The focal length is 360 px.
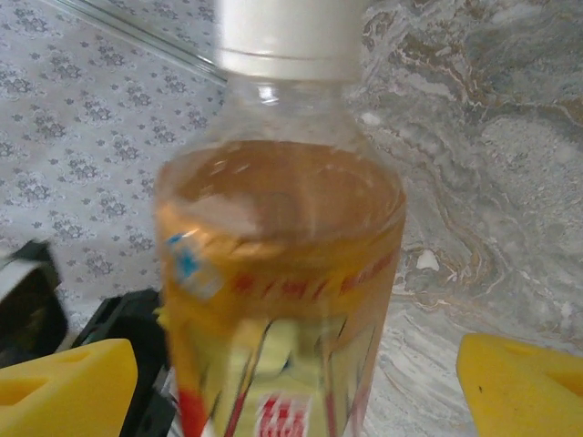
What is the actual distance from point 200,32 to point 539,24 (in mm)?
613

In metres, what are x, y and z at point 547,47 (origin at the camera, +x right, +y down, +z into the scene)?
(0.194, -0.130, 0.267)

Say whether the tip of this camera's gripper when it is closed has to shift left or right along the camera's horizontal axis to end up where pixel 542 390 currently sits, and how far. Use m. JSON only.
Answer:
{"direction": "right", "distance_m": 0.044}

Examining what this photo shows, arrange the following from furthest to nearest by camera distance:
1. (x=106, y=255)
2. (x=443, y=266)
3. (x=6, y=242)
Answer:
(x=106, y=255)
(x=6, y=242)
(x=443, y=266)

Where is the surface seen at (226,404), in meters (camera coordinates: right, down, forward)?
(-0.019, 0.052, 0.099)

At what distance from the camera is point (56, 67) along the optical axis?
0.63 m

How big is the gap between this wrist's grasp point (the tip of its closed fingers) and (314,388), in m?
0.02

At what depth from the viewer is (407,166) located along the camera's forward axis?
1.144 feet

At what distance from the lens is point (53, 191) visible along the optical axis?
0.63m

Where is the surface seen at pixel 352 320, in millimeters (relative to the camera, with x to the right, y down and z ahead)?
(16, 27, 96)

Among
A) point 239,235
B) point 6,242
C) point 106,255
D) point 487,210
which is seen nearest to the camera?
point 239,235

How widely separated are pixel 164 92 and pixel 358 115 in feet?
1.65

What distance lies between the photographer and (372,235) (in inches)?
3.46

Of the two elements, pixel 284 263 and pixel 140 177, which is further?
pixel 140 177

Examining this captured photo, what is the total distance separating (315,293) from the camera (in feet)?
0.28

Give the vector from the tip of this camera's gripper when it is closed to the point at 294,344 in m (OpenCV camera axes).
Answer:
(-0.001, -0.002, 0.002)

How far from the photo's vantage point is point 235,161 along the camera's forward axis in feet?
0.29

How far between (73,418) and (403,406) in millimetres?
295

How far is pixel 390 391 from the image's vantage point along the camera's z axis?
313 millimetres

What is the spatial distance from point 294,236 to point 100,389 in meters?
0.06

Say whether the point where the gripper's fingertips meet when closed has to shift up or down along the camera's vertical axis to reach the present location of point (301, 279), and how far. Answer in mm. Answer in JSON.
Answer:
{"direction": "up", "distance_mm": 21}

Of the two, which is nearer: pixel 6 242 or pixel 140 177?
pixel 6 242

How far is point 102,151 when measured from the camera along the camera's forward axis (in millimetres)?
677

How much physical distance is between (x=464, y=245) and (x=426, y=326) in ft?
0.25

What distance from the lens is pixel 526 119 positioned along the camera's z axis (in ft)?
0.88

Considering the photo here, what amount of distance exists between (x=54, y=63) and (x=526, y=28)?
719 mm

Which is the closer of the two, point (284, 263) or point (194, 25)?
point (284, 263)
